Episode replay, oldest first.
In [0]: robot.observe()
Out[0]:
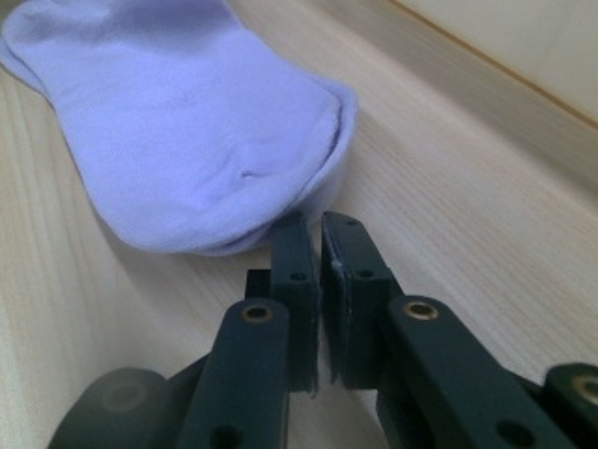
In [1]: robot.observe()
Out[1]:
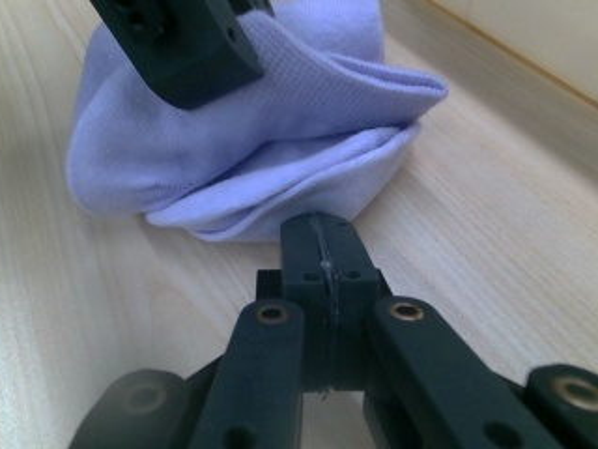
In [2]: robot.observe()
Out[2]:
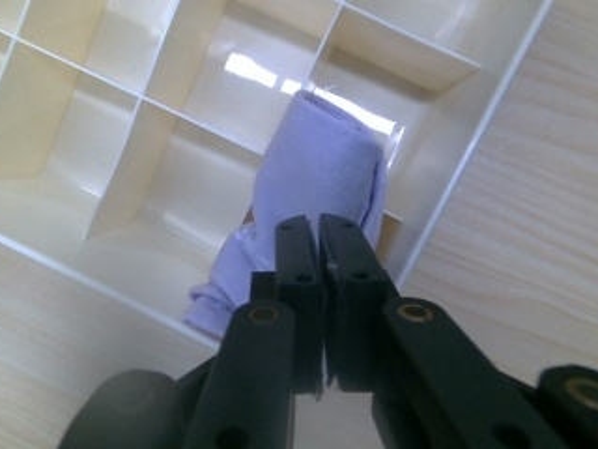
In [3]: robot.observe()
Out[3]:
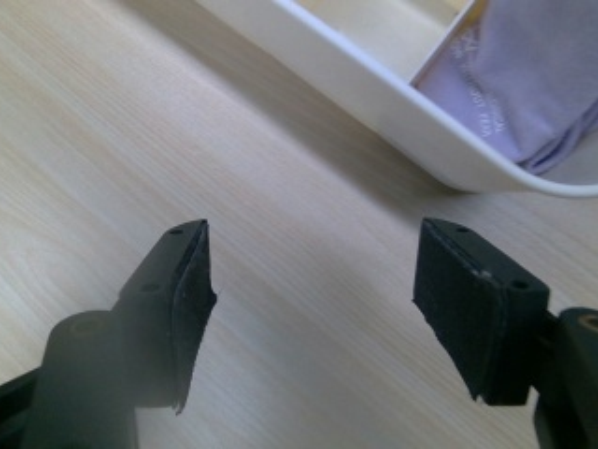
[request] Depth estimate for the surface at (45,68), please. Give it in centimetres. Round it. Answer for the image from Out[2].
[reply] Approx. 18 cm
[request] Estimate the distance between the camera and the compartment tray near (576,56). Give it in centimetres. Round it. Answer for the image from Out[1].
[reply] Approx. 13 cm
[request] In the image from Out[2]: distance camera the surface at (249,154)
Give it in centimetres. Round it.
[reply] Approx. 21 cm
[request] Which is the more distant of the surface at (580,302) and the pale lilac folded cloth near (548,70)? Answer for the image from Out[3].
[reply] The surface at (580,302)
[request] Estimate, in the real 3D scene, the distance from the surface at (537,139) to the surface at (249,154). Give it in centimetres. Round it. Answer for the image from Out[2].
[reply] Approx. 14 cm
